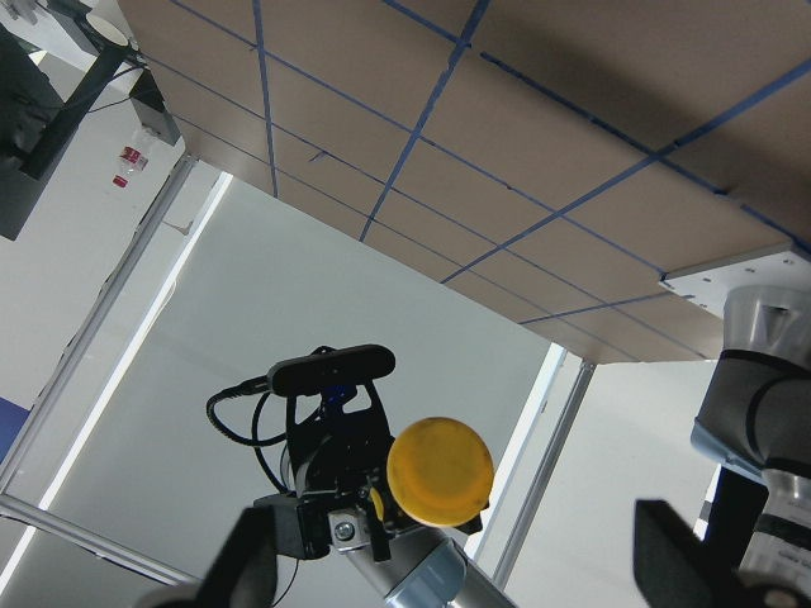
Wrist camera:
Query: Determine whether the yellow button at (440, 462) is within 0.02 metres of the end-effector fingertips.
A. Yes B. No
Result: B
